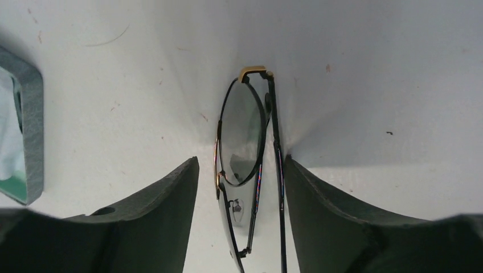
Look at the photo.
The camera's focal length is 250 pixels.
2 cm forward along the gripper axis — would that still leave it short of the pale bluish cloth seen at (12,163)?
yep
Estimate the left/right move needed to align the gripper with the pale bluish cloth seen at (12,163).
left: 20.4 cm
